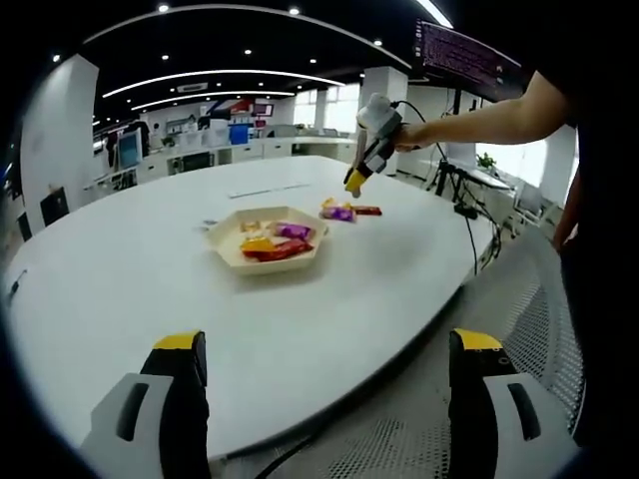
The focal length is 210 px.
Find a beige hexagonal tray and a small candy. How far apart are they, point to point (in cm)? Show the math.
Beige hexagonal tray: pixel (225, 235), depth ≈ 35.9 cm
Small candy: pixel (296, 232), depth ≈ 37.5 cm
Difference in the image plane ≈ 13.3 cm
Depth difference = 37.5 - 35.9 = 1.6 cm
Straight-line distance = √(difference in the image plane² + depth difference²) = √(13.3² + 1.6²) = 13.4 cm
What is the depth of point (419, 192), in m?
0.794
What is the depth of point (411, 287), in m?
0.297
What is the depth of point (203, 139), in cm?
193.7
